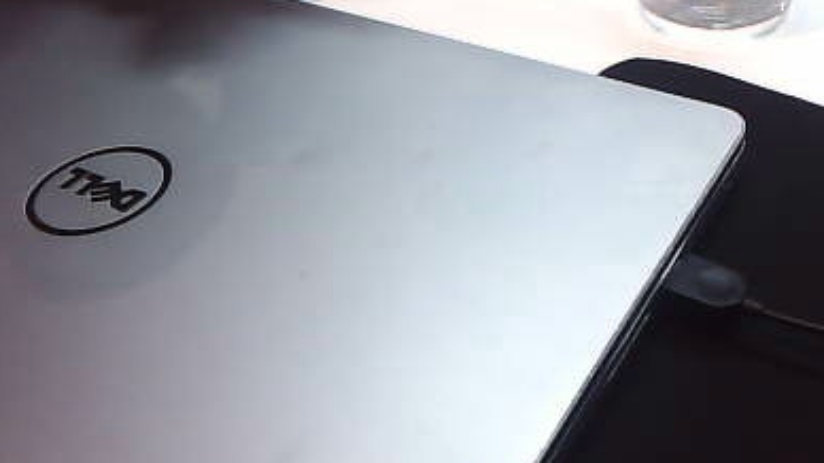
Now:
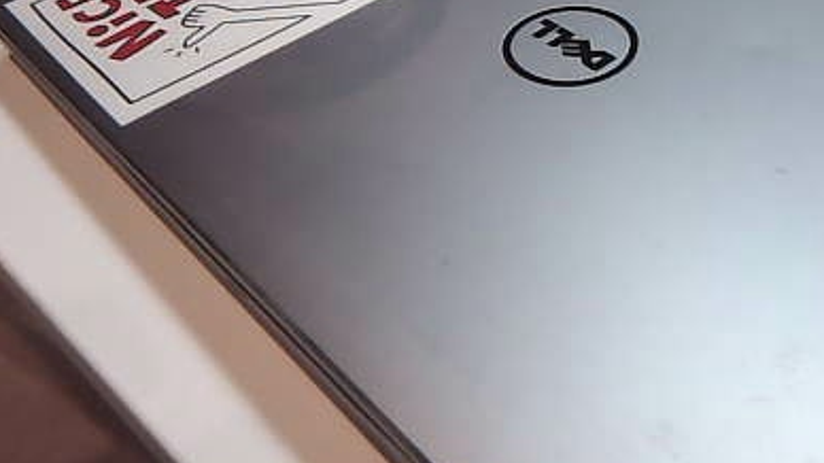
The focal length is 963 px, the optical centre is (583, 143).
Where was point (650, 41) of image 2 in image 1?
[185, 171]
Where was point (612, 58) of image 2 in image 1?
[143, 195]
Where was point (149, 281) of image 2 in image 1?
out of view
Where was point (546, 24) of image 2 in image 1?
[76, 172]
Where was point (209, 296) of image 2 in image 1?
out of view
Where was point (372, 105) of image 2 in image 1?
out of view
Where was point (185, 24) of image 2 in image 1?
out of view
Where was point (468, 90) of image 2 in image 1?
out of view
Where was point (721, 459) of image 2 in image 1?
out of view
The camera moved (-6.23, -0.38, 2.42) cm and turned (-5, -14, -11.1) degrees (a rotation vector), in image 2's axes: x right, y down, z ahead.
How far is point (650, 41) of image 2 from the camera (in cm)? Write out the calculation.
In image 1: (185, 171)
Lens distortion: small
Without the rotation = (185, 171) rotated by (5, 14, 11.1) degrees = (447, 37)
Parallax in x = 447 - 650 = -203 px
Pixels from centre = 447 - 583 = -136 px
Depth = (focal length × move right - pixels from centre × move ahead) / parallax = (963 × (-6.23) - (-136) × 2.42) / (-203) = (-5999.49 - (-329.12)) / (-203) = -5670.37 / (-203) = 27.9 cm
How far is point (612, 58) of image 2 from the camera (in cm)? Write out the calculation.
In image 1: (143, 195)
Lens distortion: small
Without the rotation = (143, 195) rotated by (5, 14, 11.1) degrees = (408, 53)
Parallax in x = 408 - 612 = -204 px
Pixels from centre = 408 - 583 = -175 px
Depth = (focal length × move right - pixels from centre × move ahead) / parallax = (963 × (-6.23) - (-175) × 2.42) / (-204) = (-5999.49 - (-423.5)) / (-204) = -5575.99 / (-204) = 27.3 cm
